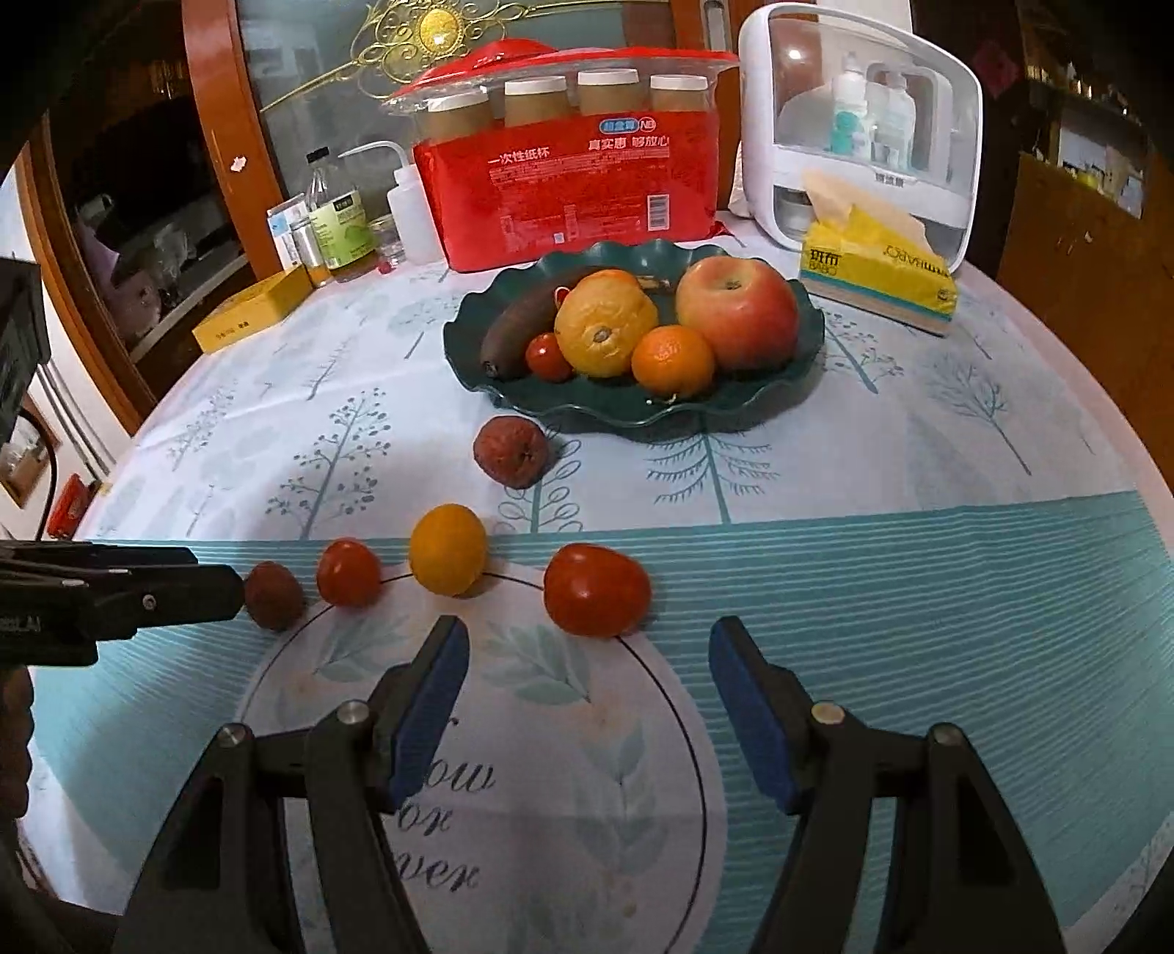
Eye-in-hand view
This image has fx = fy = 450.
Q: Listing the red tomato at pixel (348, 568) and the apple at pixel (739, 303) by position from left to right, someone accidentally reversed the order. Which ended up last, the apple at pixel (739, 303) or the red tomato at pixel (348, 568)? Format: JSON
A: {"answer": "the red tomato"}
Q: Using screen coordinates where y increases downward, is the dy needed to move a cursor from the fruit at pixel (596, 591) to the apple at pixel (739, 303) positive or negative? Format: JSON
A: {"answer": "negative"}
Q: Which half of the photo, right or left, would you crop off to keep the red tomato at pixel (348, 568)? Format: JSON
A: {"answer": "right"}
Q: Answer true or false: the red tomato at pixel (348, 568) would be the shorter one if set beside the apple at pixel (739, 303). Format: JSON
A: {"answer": "true"}
